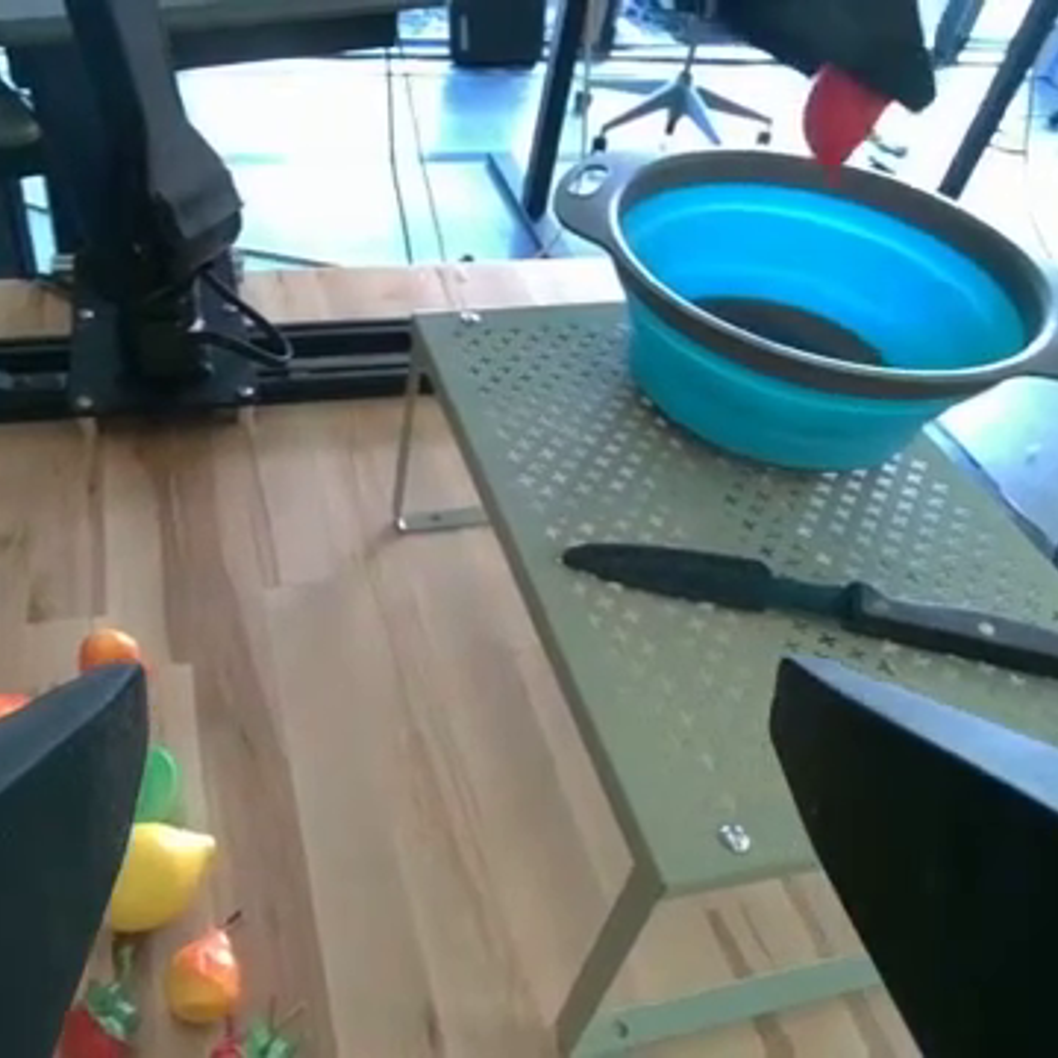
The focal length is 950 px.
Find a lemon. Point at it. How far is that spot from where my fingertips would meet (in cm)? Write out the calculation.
Where the fingertips would meet: pixel (481, 689), depth ≈ 10.9 cm
Lemon: pixel (171, 853), depth ≈ 40.4 cm
Forward = object depth − fingertip depth = 40.4 − 10.9 = 29.5 cm
Right of the fingertips ≈ -10.3 cm
Down from the fingertips ≈ 12.1 cm
Straight-line distance = √(forward² + right² + down²) = √(29.5² + (-10.3)² + 12.1²) = 33.5 cm
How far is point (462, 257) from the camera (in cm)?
256.8
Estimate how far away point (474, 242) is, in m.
2.625
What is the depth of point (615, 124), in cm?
317.4
